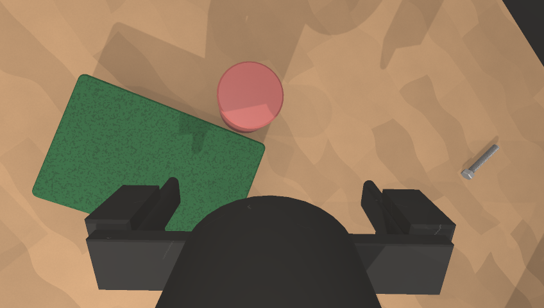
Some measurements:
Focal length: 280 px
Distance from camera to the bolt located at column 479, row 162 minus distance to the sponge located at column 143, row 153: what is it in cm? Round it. 6 cm
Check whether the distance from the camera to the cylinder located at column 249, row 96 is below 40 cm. yes
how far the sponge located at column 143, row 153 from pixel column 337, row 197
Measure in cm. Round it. 14 cm
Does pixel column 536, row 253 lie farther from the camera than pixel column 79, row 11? yes
